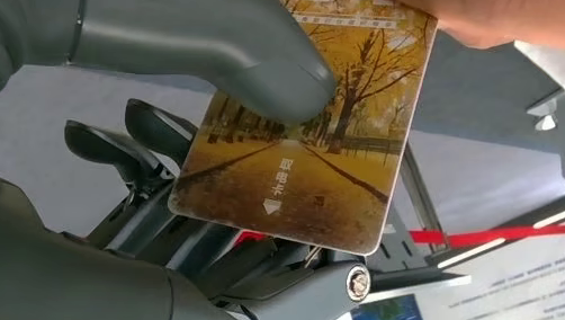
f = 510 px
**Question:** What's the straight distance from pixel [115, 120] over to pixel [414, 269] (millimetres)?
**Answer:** 1393

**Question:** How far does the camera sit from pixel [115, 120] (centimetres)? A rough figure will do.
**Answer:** 211

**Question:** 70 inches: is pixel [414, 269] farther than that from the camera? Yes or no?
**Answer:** no

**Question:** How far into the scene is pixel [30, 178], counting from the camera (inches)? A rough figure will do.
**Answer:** 94

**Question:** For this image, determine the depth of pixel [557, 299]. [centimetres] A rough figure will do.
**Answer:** 674

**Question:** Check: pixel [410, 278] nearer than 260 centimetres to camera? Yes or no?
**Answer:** yes

